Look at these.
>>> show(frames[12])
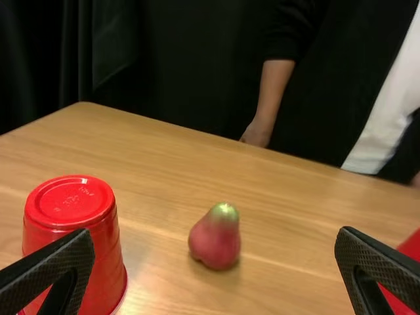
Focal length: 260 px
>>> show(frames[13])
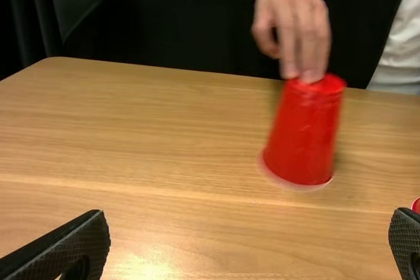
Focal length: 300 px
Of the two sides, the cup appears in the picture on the right.
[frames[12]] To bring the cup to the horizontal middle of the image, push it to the right.
